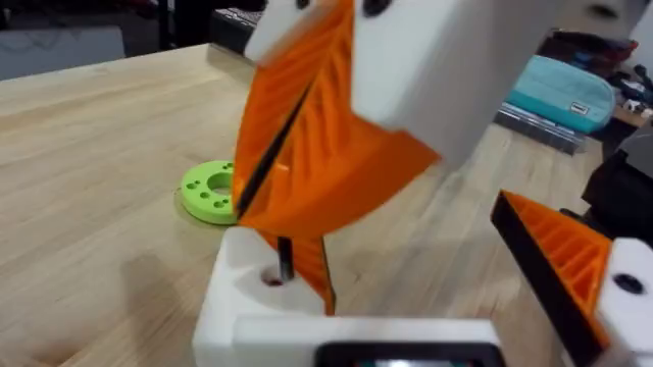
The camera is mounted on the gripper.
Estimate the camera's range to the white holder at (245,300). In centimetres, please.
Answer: I'd say 11 centimetres.
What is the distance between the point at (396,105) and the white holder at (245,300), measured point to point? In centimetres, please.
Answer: Close to 7 centimetres.
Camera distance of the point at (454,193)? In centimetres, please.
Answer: Approximately 52 centimetres.
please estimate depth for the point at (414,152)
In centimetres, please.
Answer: Its depth is about 10 centimetres.
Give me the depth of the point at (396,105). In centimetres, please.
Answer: It's roughly 9 centimetres from the lens.
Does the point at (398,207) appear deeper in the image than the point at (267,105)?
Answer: yes
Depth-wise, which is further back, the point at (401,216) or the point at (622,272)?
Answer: Farther: the point at (401,216)
